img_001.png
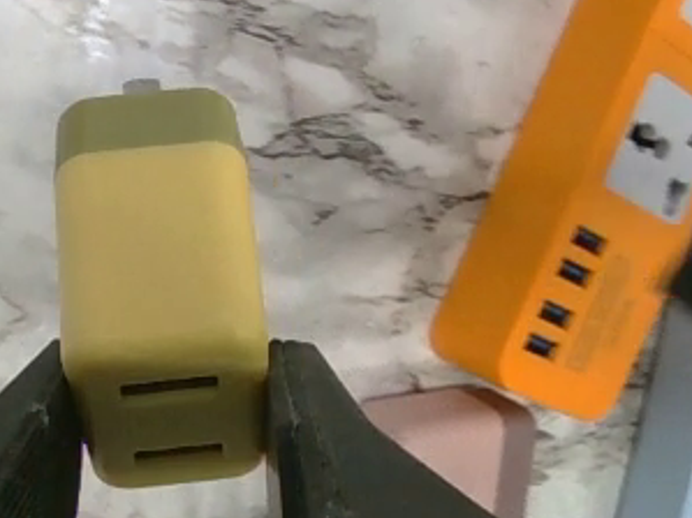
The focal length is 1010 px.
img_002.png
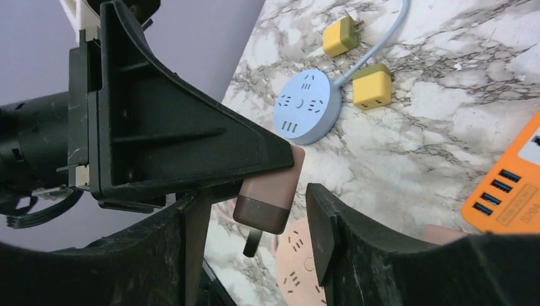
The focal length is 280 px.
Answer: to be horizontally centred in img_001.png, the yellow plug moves right.
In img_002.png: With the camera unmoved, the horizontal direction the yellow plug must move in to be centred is left.
